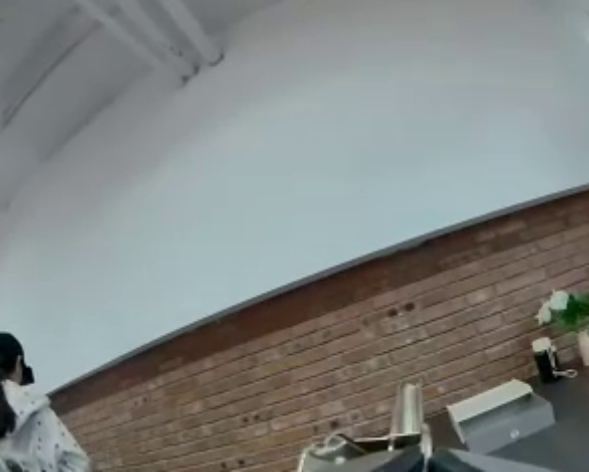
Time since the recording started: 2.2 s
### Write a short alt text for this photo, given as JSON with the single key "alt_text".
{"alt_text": "Tilted view of a room with a large plain wall, a person at the lower left and a few items on a surface at the lower right"}

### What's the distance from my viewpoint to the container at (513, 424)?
About 0.481 m.

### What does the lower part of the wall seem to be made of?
The lower part of the wall seems to be made of brick.

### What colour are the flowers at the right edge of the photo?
White

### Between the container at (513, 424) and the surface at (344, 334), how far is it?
0.754 m or so.

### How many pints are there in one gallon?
8 pints

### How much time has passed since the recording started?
2.2 s

